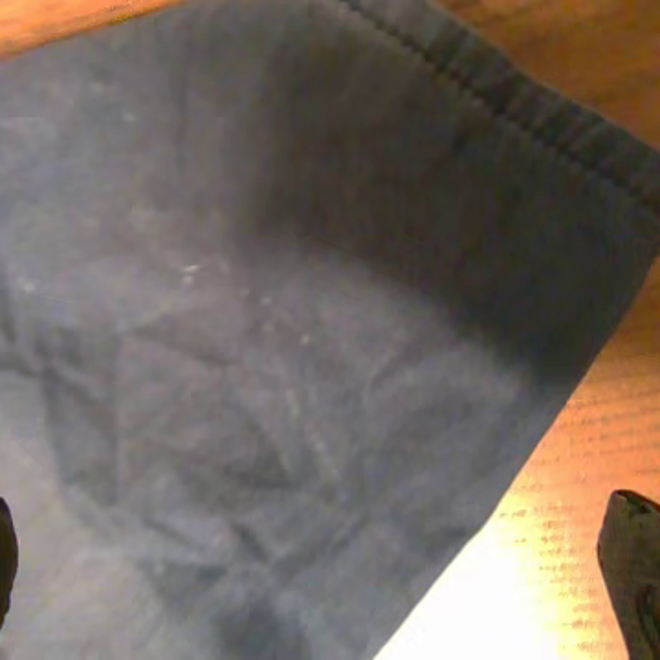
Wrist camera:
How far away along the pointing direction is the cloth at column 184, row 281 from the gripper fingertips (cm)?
9 cm
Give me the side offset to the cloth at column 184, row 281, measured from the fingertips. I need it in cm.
4 cm to the left
